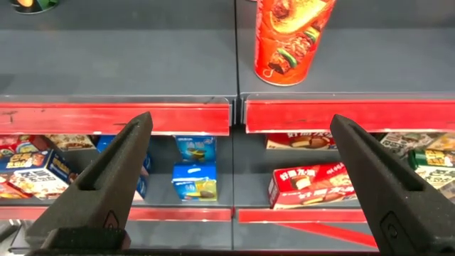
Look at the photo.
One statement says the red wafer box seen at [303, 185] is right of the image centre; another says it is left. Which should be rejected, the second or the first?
the second

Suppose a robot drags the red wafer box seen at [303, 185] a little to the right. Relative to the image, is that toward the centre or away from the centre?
away from the centre

